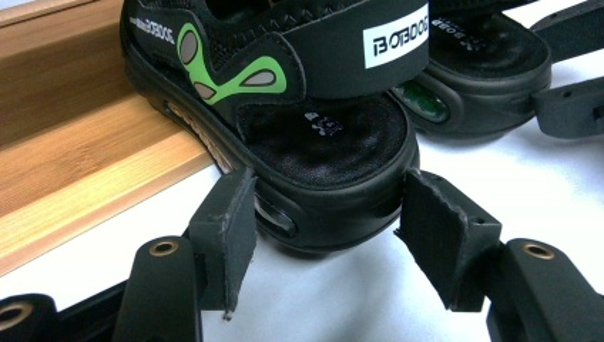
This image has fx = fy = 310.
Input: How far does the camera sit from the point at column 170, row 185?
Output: 142 mm.
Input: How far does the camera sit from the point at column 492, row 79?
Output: 126 mm.
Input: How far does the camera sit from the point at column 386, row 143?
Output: 106 mm.
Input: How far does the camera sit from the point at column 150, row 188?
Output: 137 mm.
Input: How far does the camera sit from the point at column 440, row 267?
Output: 75 mm.
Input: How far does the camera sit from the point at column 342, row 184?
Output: 96 mm.
